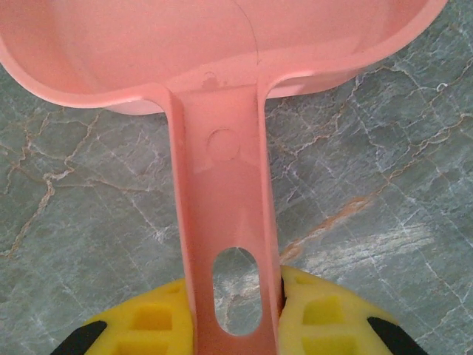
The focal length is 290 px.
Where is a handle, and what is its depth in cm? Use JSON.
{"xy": [217, 129], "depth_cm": 8.6}
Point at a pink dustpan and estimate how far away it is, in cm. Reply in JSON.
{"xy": [204, 62], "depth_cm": 11.6}
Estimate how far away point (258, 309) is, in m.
0.129
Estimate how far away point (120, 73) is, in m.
0.118
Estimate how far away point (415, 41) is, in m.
0.112
